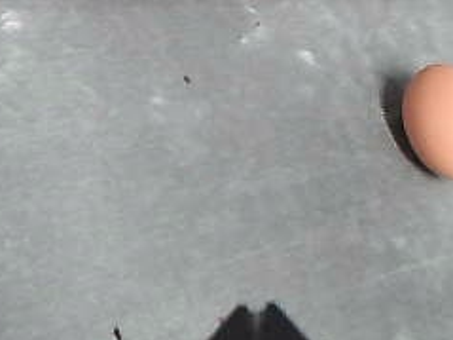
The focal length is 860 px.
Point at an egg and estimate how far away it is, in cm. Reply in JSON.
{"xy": [448, 114], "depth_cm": 41.9}
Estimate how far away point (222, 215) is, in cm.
36.3
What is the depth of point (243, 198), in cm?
37.2
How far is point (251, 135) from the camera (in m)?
0.392
